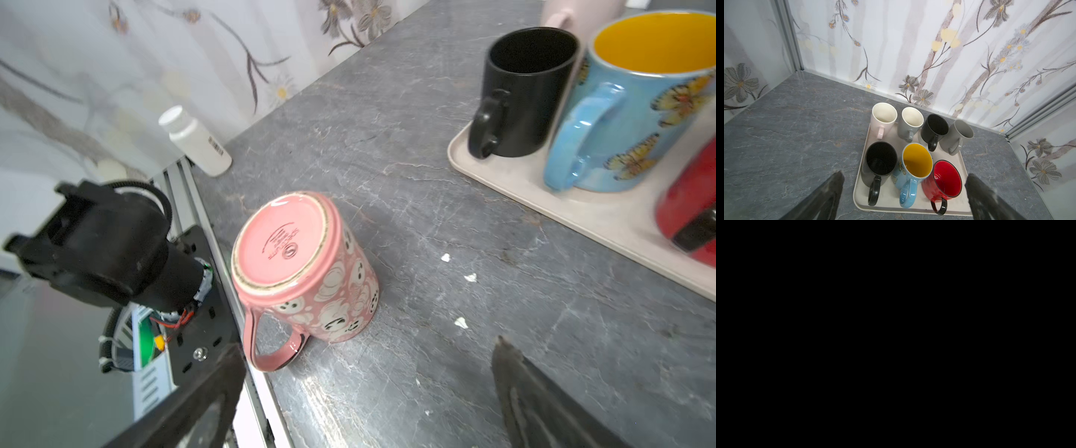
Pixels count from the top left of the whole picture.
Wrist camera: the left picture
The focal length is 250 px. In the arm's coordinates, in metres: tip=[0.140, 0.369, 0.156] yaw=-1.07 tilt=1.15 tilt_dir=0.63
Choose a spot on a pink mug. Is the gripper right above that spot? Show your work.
Pink mug: at (306, 267)
Going straight down, the gripper lands at: (416, 399)
Error right in the image ≈ -0.046 m
Error up in the image ≈ 0.056 m
Image right, in the arm's axes = (cos(yaw), sin(yaw)) = (cos(-1.07), sin(-1.07)) = (0.480, -0.877)
Image up, in the arm's axes = (-sin(yaw), cos(yaw)) = (0.877, 0.480)
Move = error right × image right + error up × image up = -0.046 × (0.480, -0.877) + 0.056 × (0.877, 0.480) = (0.027, 0.067) m
Target = tip + move = (0.140, 0.369) + (0.027, 0.067) = (0.167, 0.436) m
Length of the move = √(0.027² + 0.067²) = 0.072 m
Lined up (within 0.02 m)? 0.072 ≥ 0.02, so no
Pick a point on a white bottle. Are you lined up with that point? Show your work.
White bottle: at (196, 141)
Going straight down, the gripper lands at: (416, 399)
Error right in the image ≈ -0.304 m
Error up in the image ≈ 0.324 m
Image right, in the arm's axes = (cos(yaw), sin(yaw)) = (cos(-1.07), sin(-1.07)) = (0.480, -0.877)
Image up, in the arm's axes = (-sin(yaw), cos(yaw)) = (0.877, 0.480)
Move = error right × image right + error up × image up = -0.304 × (0.480, -0.877) + 0.324 × (0.877, 0.480) = (0.138, 0.422) m
Target = tip + move = (0.140, 0.369) + (0.138, 0.422) = (0.278, 0.791) m
Length of the move = √(0.138² + 0.422²) = 0.444 m
Lined up (within 0.02 m)? 0.444 ≥ 0.02, so no
